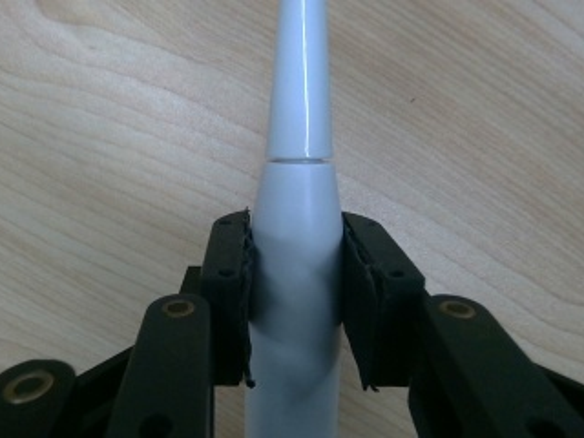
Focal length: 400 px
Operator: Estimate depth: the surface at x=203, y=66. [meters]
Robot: about 0.14m
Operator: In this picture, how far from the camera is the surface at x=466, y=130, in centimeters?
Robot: about 15cm
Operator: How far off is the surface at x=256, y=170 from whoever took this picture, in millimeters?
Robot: about 141mm
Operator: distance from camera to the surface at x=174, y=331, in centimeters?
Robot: about 6cm
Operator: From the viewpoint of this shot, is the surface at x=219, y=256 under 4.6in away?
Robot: yes
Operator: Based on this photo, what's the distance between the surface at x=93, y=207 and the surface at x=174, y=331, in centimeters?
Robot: about 9cm
